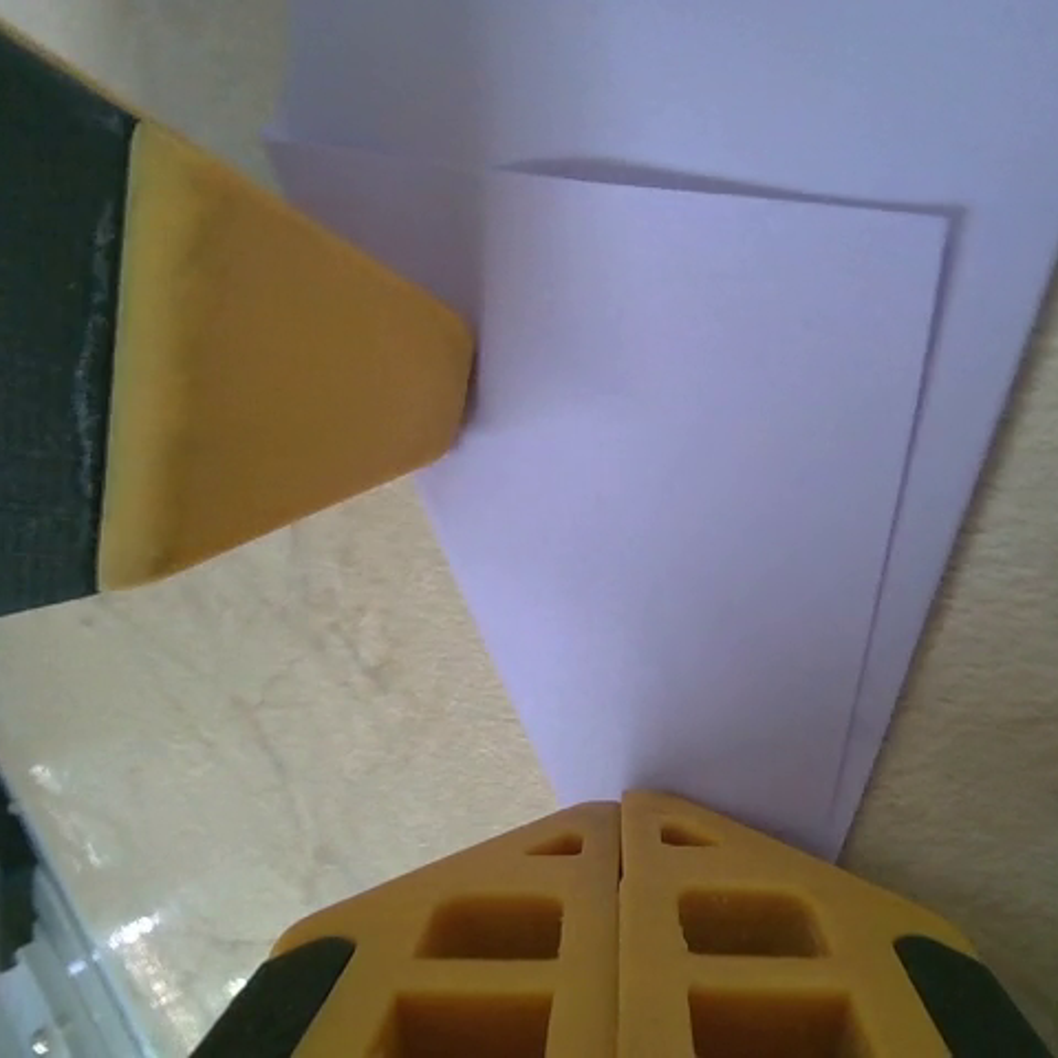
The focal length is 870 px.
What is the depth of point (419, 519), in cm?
11.0
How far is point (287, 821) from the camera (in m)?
0.15
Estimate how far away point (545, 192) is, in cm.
8.6
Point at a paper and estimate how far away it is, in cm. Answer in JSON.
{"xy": [662, 501], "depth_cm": 8.4}
